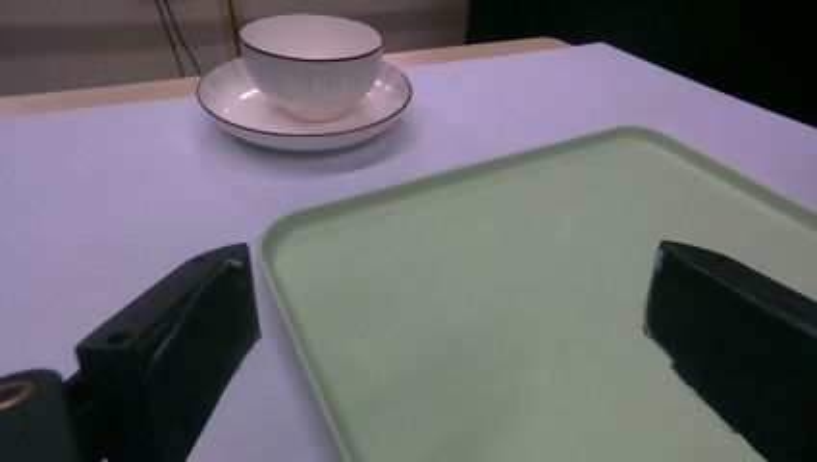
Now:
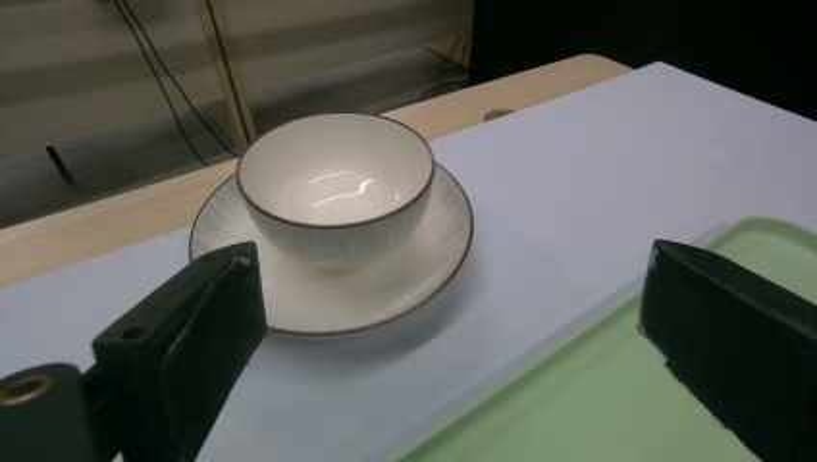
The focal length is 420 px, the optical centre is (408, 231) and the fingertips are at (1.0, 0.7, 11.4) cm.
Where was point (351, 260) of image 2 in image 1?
[315, 99]
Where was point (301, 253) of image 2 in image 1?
[279, 86]
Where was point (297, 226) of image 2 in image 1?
[278, 57]
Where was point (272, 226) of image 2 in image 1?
[260, 61]
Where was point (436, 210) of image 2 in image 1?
[382, 83]
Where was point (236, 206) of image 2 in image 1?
[234, 80]
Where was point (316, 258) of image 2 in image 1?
[290, 95]
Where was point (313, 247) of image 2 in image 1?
[287, 78]
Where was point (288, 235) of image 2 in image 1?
[270, 68]
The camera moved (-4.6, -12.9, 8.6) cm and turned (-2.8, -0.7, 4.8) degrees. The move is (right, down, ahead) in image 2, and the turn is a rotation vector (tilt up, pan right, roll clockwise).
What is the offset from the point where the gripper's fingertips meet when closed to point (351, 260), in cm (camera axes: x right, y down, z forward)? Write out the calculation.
In image 1: (315, 99)
Lens distortion: small
Corrected for the turn = (315, 99) rotated by (2.8, 0.7, -4.8) degrees = (307, 85)
Parallax in y = 85 - 260 = -175 px
Pixels from centre = 85 - 231 = -146 px
Depth = (focal length · move down - pixels from centre · move ahead) / parallax = (420 · (-12.9) - (-146) · 8.6) / (-175) = (-5418 - (-1255.6)) / (-175) = -4162.4 / (-175) = 23.8 cm
Right of the camera = (x - centre x) · depth / focal length = (351 - 408) · 23.8 / 420 = -3.2 cm
Down from the camera = (y - centre y) · depth / focal length = (260 - 231) · 23.8 / 420 = 1.6 cm
From the fingertips = (right, down, depth) - fingertips = (-3.2, 1.6, 23.8) - (1.0, 0.7, 11.4) = (-4.2, 0.9, 12.4) cm
Is that point where the fingertips would close? no
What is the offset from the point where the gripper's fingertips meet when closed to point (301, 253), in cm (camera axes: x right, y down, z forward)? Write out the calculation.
In image 1: (279, 86)
Lens distortion: small
Corrected for the turn = (279, 86) rotated by (2.8, 0.7, -4.8) degrees = (270, 75)
Parallax in y = 75 - 253 = -178 px
Pixels from centre = 75 - 231 = -156 px
Depth = (focal length · move down - pixels from centre · move ahead) / parallax = (420 · (-12.9) - (-156) · 8.6) / (-178) = (-5418 - (-1341.6)) / (-178) = -4076.4 / (-178) = 22.9 cm
Right of the camera = (x - centre x) · depth / focal length = (301 - 408) · 22.9 / 420 = -5.8 cm
Down from the camera = (y - centre y) · depth / focal length = (253 - 231) · 22.9 / 420 = 1.2 cm
From the fingertips = (right, down, depth) - fingertips = (-5.8, 1.2, 22.9) - (1.0, 0.7, 11.4) = (-6.8, 0.5, 11.5) cm
Is that point where the fingertips would close? no
